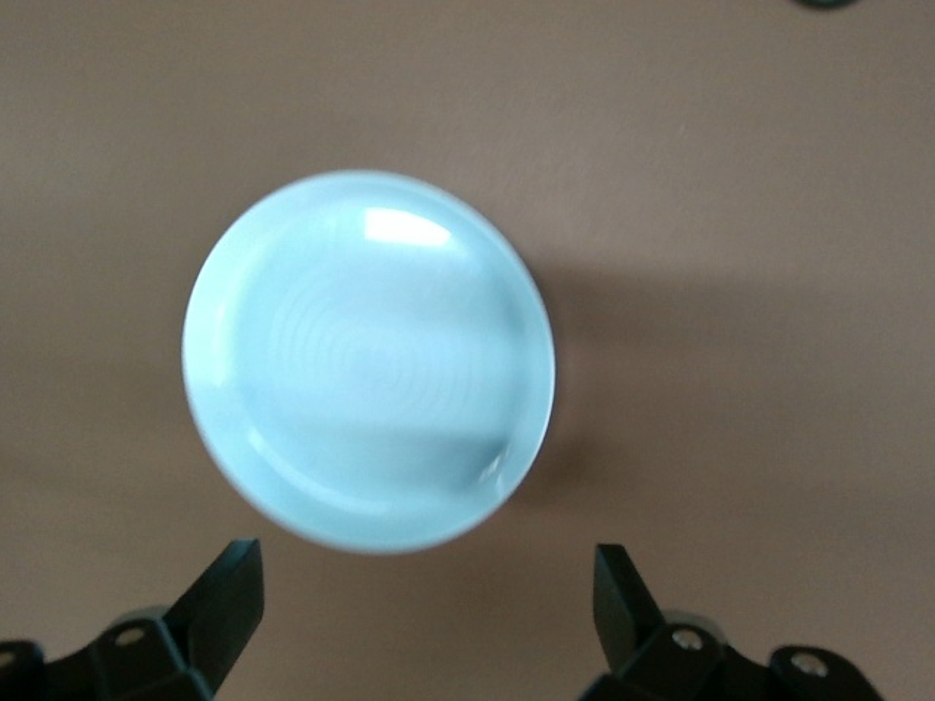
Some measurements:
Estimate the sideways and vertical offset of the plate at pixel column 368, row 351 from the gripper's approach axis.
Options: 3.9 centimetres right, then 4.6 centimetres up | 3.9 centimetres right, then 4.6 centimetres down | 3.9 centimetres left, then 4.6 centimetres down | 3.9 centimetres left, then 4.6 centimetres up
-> 3.9 centimetres left, then 4.6 centimetres up
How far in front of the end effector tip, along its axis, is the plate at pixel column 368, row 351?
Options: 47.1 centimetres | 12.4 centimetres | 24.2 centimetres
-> 12.4 centimetres
